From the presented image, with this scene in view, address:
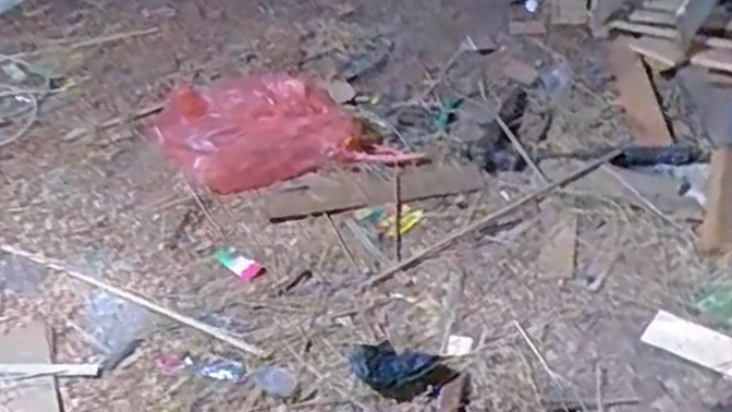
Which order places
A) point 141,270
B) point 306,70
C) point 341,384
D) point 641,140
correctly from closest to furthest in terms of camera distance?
point 341,384 < point 141,270 < point 641,140 < point 306,70

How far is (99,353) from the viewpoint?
1.060 metres

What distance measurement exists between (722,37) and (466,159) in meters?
0.543

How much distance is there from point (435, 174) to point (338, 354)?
1.224 ft

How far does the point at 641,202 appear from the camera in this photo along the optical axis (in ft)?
3.855

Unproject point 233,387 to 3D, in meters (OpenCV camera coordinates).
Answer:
(-0.174, 0.239, 1.017)

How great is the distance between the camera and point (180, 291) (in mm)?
1141

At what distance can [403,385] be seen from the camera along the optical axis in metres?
0.997

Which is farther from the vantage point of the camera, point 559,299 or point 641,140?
point 641,140

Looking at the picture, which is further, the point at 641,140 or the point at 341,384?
the point at 641,140

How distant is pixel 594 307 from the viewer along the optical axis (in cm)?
106.8

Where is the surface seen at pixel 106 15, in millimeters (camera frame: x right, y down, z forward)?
(-537, -393, 1596)

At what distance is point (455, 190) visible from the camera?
4.086 ft

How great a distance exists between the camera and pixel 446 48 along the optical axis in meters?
1.596

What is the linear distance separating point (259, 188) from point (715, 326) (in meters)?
0.708

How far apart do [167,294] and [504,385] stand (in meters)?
0.505

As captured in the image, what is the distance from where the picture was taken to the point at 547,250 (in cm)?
116.0

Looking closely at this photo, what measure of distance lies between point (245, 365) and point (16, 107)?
2.451 feet

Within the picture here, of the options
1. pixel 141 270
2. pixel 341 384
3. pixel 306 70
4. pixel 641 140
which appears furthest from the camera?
pixel 306 70

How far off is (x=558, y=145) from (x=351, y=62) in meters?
0.446

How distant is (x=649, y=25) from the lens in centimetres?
147.6

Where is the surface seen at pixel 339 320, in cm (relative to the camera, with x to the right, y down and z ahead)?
(-3.7, 16.1, 108.4)

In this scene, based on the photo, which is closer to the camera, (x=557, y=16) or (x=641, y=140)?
(x=641, y=140)
